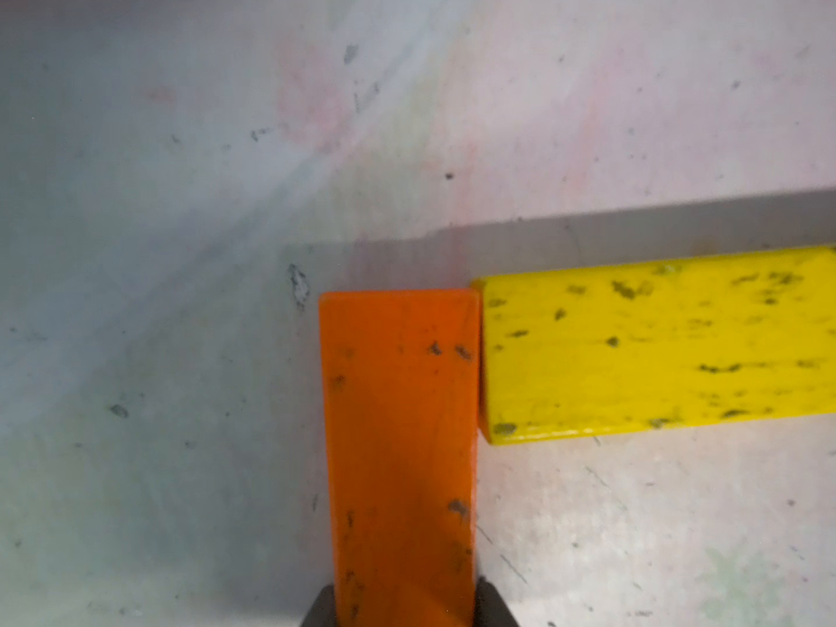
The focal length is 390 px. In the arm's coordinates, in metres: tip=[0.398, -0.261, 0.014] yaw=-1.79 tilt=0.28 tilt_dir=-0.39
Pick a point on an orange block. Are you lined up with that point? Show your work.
Orange block: pixel (418, 546)
Going straight down, the gripper lands at: (408, 589)
Error right in the picture ≈ 0.001 m
Error up in the picture ≈ 0.022 m
Picture right, in the arm's axes = (cos(yaw), sin(yaw)) = (cos(-1.79), sin(-1.79)) = (-0.217, -0.976)
Picture up, in the arm's axes = (-sin(yaw), cos(yaw)) = (0.976, -0.217)
Move = error right × picture right + error up × picture up = 0.001 × (-0.217, -0.976) + 0.022 × (0.976, -0.217) = (0.021, -0.006) m
Target = tip + move = (0.398, -0.261) + (0.021, -0.006) = (0.419, -0.267) m
Length of the move = √(0.021² + (-0.006)²) = 0.022 m
Lined up (within 0.02 m)? 0.022 ≥ 0.02, so no
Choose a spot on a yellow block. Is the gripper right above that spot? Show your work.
Yellow block: pixel (818, 330)
Going straight down, the gripper lands at: (408, 589)
Error right in the picture ≈ 0.073 m
Error up in the picture ≈ 0.060 m
Picture right, in the arm's axes = (cos(yaw), sin(yaw)) = (cos(-1.79), sin(-1.79)) = (-0.217, -0.976)
Picture up, in the arm's axes = (-sin(yaw), cos(yaw)) = (0.976, -0.217)
Move = error right × picture right + error up × picture up = 0.073 × (-0.217, -0.976) + 0.060 × (0.976, -0.217) = (0.043, -0.084) m
Target = tip + move = (0.398, -0.261) + (0.043, -0.084) = (0.441, -0.345) m
Length of the move = √(0.043² + (-0.084)²) = 0.094 m
Lined up (within 0.02 m)? 0.094 ≥ 0.02, so no
